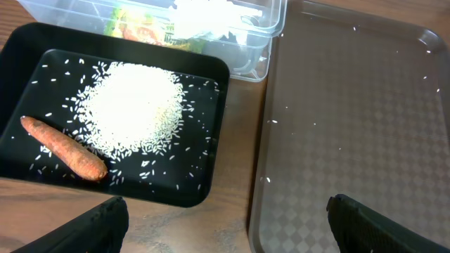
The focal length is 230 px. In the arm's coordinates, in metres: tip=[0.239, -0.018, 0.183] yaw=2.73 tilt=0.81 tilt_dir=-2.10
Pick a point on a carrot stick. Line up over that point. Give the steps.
Carrot stick: pixel (81, 161)
Spot straight below the gripper: (205, 207)
Gap right in the image ≈ -0.139 m
Gap up in the image ≈ 0.046 m
Image right, in the arm's axes = (cos(yaw), sin(yaw)) = (cos(2.73), sin(2.73)) = (-0.916, 0.400)
Image up, in the arm's axes = (-sin(yaw), cos(yaw)) = (-0.400, -0.916)
Move = gap right × image right + gap up × image up = -0.139 × (-0.916, 0.400) + 0.046 × (-0.400, -0.916) = (0.109, -0.098) m
New position = tip + move = (0.239, -0.018) + (0.109, -0.098) = (0.348, -0.116) m
Length of the move = √(0.109² + (-0.098)²) = 0.147 m
Lined up before the move (within 0.02 m)? 0.147 ≥ 0.02, so no
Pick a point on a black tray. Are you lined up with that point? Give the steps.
Black tray: pixel (43, 44)
Spot straight below the gripper: (205, 207)
Gap right in the image ≈ -0.230 m
Gap up in the image ≈ 0.206 m
Image right, in the arm's axes = (cos(yaw), sin(yaw)) = (cos(2.73), sin(2.73)) = (-0.916, 0.400)
Image up, in the arm's axes = (-sin(yaw), cos(yaw)) = (-0.400, -0.916)
Move = gap right × image right + gap up × image up = -0.230 × (-0.916, 0.400) + 0.206 × (-0.400, -0.916) = (0.128, -0.281) m
New position = tip + move = (0.239, -0.018) + (0.128, -0.281) = (0.367, -0.299) m
Length of the move = √(0.128² + (-0.281)²) = 0.309 m
Lined up (within 0.02 m)? 0.309 ≥ 0.02, so no
